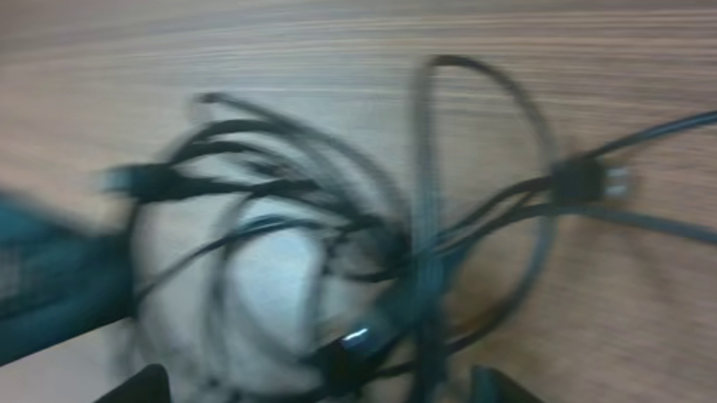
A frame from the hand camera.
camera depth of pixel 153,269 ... 257 millimetres.
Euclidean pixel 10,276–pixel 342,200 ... 146 millimetres.
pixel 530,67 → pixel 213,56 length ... 195 millimetres.
